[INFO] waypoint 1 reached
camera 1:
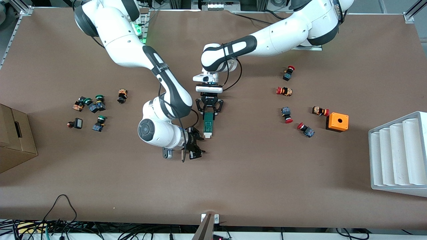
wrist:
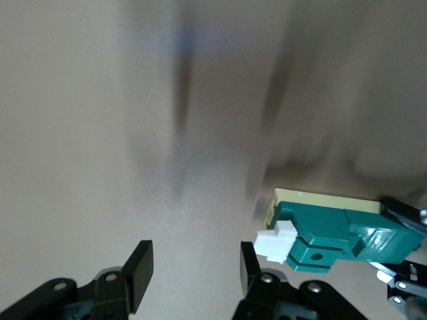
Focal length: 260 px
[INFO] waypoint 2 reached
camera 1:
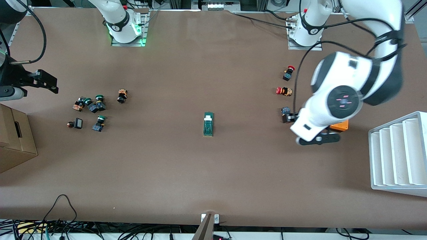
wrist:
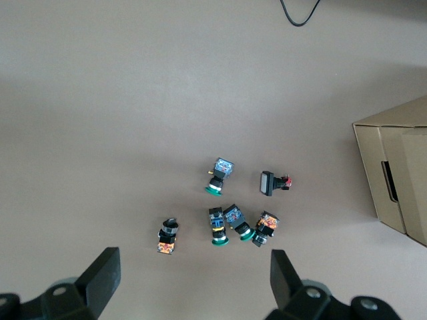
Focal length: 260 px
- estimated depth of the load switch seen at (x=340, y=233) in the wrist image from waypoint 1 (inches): 7.1
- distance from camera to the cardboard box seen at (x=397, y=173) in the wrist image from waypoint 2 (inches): 18.9
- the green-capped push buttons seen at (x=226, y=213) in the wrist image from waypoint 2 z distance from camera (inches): 22.2
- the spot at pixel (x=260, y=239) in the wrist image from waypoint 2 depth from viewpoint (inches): 22.7
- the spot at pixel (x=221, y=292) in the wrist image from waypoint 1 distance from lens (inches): 11.6
